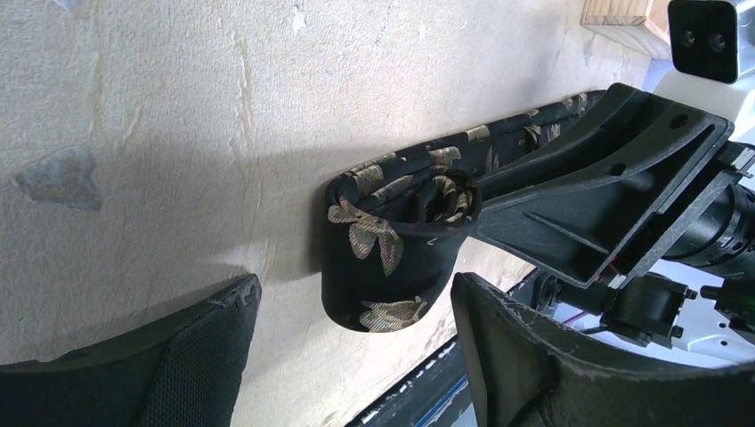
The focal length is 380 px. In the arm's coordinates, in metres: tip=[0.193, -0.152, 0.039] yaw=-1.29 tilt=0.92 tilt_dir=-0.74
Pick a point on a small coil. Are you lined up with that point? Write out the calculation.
Small coil: at (387, 249)
Going straight down, the gripper lands at: (360, 280)
Offset right in the picture ≈ 0.006 m
Offset up in the picture ≈ 0.014 m
Picture right, in the arm's axes = (cos(yaw), sin(yaw)) = (cos(-1.29), sin(-1.29)) = (0.277, -0.961)
Picture up, in the arm's axes = (-sin(yaw), cos(yaw)) = (0.961, 0.277)
Move = offset right × picture right + offset up × picture up = 0.006 × (0.277, -0.961) + 0.014 × (0.961, 0.277) = (0.015, -0.002) m
New position = tip + move = (0.193, -0.152) + (0.015, -0.002) = (0.208, -0.154) m
Length of the move = √(0.015² + (-0.002)²) = 0.015 m
Lined up (within 0.02 m)? 0.015 < 0.02, so yes
